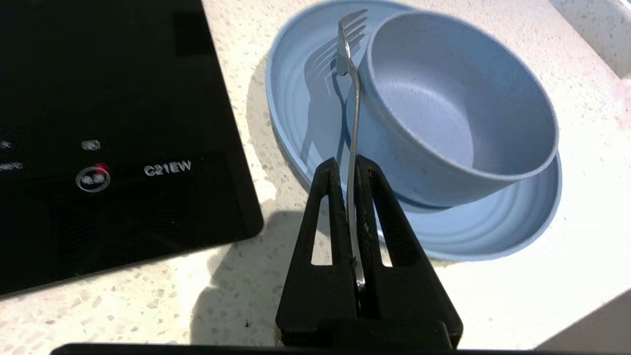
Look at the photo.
[request] Tell me the distance from the viewpoint to the blue plate at column 493, row 231.
1: 0.186 m 2: 0.271 m
[reply] 1
[request] How far is the blue bowl at column 458, row 104 from me, looking through this camera?
1: 0.230 m 2: 0.348 m
[reply] 1
[request] I'd like to know the distance between the blue plate at column 493, row 231 and the blue bowl at column 458, row 104.
1: 0.045 m 2: 0.439 m 3: 0.096 m 4: 0.205 m
[reply] 3
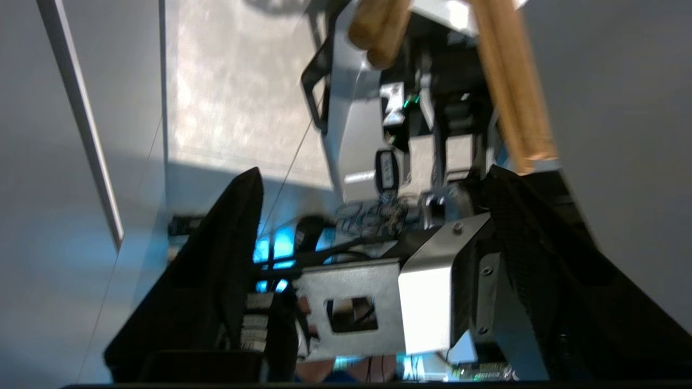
[request] Tell me the distance from the viewpoint to point column 270, row 104.
1: 0.931 m 2: 0.478 m
[reply] 1
[request] How far is point column 195, row 212 from me, looking through this camera?
1: 2.370 m 2: 4.172 m 3: 1.347 m
[reply] 3
[request] I'd like to know the distance between point column 19, row 283 and point column 42, row 47.
1: 0.210 m 2: 0.434 m 3: 0.900 m
[reply] 1
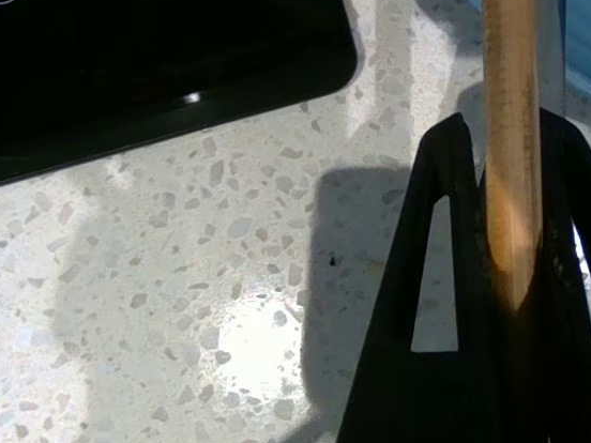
[request] Tell me the distance from the viewpoint to the speckled table at column 77, row 334.
1: 0.052 m 2: 0.317 m 3: 0.174 m 4: 0.095 m
[reply] 3
[request] How far is point column 86, row 126 from me, looking through this camera?
1: 0.165 m 2: 0.534 m 3: 0.297 m
[reply] 1
[request] I'd like to know the distance between point column 131, row 199 and the speckled table at column 77, row 334.
1: 0.019 m 2: 0.033 m
[reply] 2
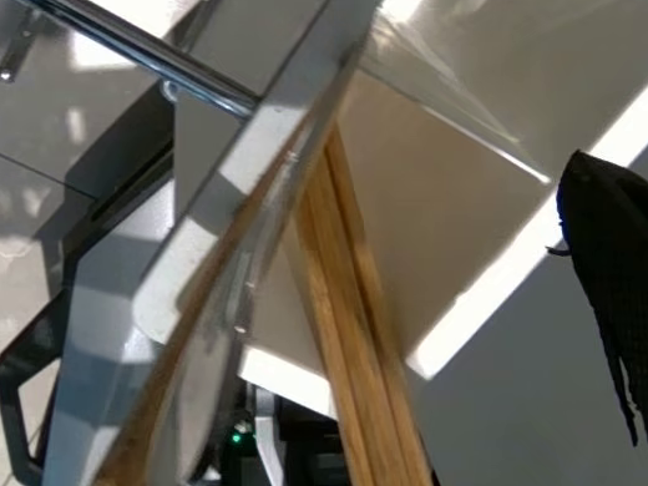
[request] Tell me the distance from the viewpoint to point column 327, row 33.
1: 0.162 m 2: 0.078 m 3: 0.037 m 4: 0.018 m
[reply] 1
[request] How far is point column 546, row 97 from me, looking through this camera?
1: 0.575 m 2: 0.350 m 3: 0.213 m
[reply] 3
[request] I'd like to know the distance between point column 50, row 332 and point column 100, row 242.
1: 0.096 m 2: 0.204 m
[reply] 1
